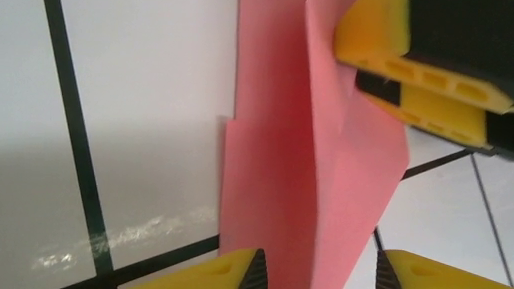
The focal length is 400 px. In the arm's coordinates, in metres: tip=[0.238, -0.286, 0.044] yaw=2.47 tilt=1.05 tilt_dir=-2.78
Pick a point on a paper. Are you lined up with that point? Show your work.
Paper: pixel (285, 206)
Going straight down, the gripper lands at: (238, 269)
Error right in the picture ≈ 0.017 m
Error up in the picture ≈ 0.021 m
Picture right, in the arm's axes = (cos(yaw), sin(yaw)) = (cos(2.47), sin(2.47)) = (-0.783, 0.622)
Picture up, in the arm's axes = (-sin(yaw), cos(yaw)) = (-0.622, -0.783)
Move = error right · picture right + error up · picture up = 0.017 · (-0.783, 0.622) + 0.021 · (-0.622, -0.783) = (-0.026, -0.006) m
Target = tip + move = (0.238, -0.286) + (-0.026, -0.006) = (0.212, -0.292) m
Distance to move = √((-0.026)² + (-0.006)²) = 0.027 m
Lined up (within 0.02 m)? 0.027 ≥ 0.02, so no
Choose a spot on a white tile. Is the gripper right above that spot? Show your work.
White tile: pixel (43, 240)
Going straight down, the gripper lands at: (238, 269)
Error right in the picture ≈ -0.051 m
Error up in the picture ≈ 0.005 m
Picture right, in the arm's axes = (cos(yaw), sin(yaw)) = (cos(2.47), sin(2.47)) = (-0.783, 0.622)
Picture up, in the arm's axes = (-sin(yaw), cos(yaw)) = (-0.622, -0.783)
Move = error right · picture right + error up · picture up = -0.051 · (-0.783, 0.622) + 0.005 · (-0.622, -0.783) = (0.037, -0.036) m
Target = tip + move = (0.238, -0.286) + (0.037, -0.036) = (0.275, -0.322) m
Distance to move = √(0.037² + (-0.036)²) = 0.052 m
Lined up (within 0.02 m)? 0.052 ≥ 0.02, so no
